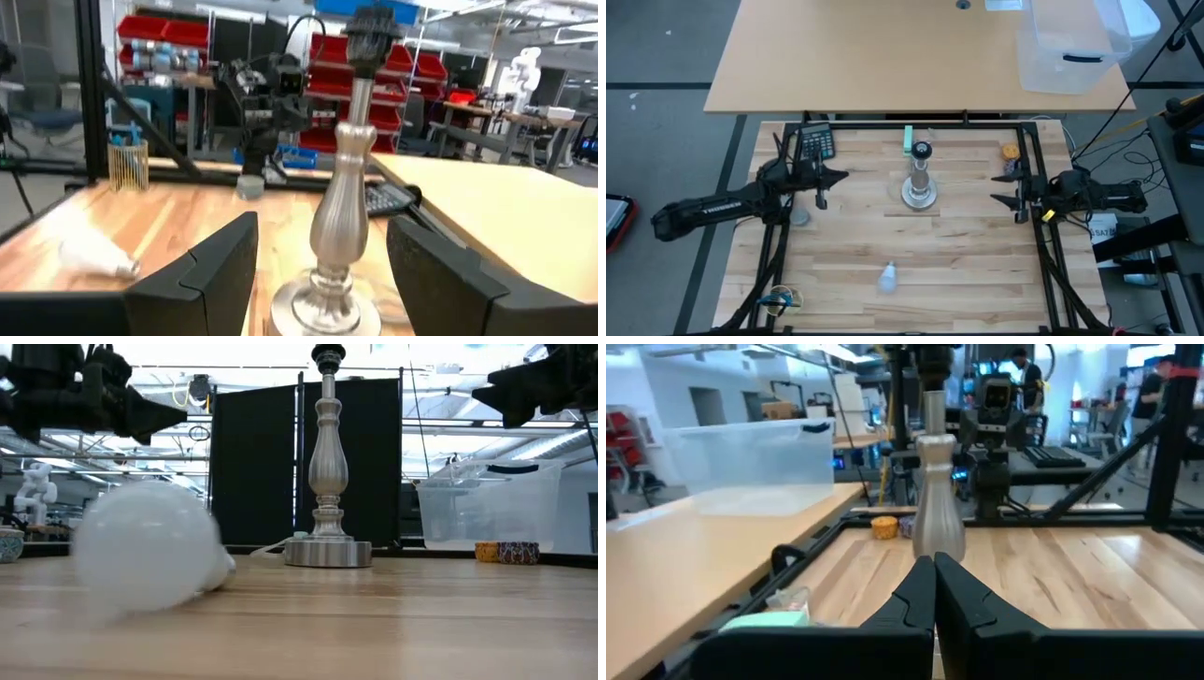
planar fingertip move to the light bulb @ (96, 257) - Left by 10.7 inches, down by 7.8 inches
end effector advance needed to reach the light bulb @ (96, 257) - 10.0 inches
